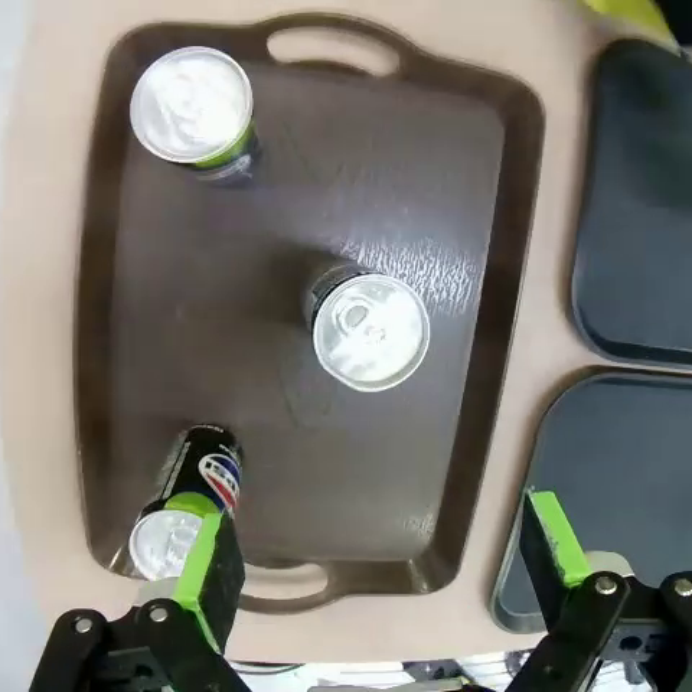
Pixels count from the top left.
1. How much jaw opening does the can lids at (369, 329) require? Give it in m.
about 0.052 metres
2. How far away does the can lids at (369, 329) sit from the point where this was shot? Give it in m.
about 0.225 metres
